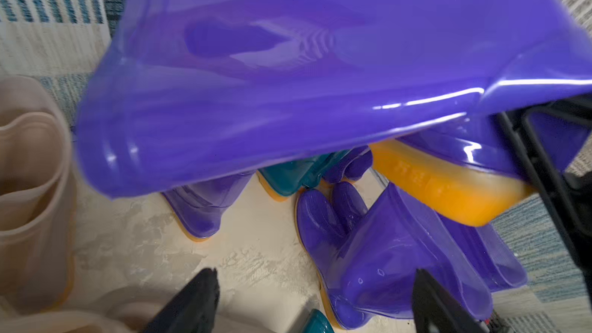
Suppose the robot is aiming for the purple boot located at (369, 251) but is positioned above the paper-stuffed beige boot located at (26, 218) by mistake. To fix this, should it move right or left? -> Right
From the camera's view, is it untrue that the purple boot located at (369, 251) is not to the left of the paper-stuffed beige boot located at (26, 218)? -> No
